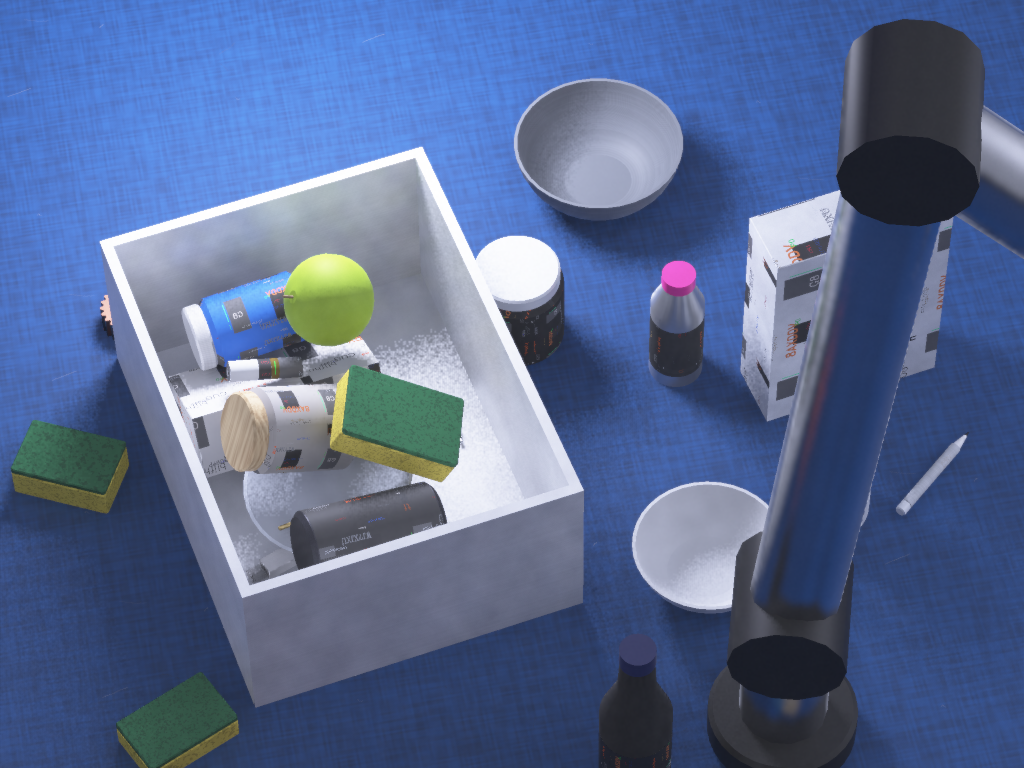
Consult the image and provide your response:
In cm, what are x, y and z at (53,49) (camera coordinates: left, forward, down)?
(44.3, 380.9, -32.4)

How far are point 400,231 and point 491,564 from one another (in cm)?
39.6

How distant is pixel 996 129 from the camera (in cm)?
270.1

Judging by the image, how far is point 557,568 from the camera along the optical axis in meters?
3.365

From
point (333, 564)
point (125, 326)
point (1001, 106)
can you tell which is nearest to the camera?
point (333, 564)

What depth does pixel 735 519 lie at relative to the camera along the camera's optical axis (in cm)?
345.0

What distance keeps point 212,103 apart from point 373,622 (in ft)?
2.185

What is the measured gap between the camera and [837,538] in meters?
3.052

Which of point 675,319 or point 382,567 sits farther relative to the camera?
point 675,319

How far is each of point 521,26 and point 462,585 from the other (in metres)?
0.714

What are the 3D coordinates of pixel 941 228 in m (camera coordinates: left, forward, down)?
(-0.371, 3.402, -0.134)

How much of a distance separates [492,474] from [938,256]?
43.9 centimetres

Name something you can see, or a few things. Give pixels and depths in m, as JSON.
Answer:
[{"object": "sponge", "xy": [70, 466], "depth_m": 3.471}, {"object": "jar", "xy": [240, 323], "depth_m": 3.464}]

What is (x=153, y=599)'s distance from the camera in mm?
3429

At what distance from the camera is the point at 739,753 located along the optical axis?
329.0cm

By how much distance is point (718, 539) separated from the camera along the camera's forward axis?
345.5 cm

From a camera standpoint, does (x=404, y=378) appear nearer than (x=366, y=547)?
No

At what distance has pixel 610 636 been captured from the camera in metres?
3.401
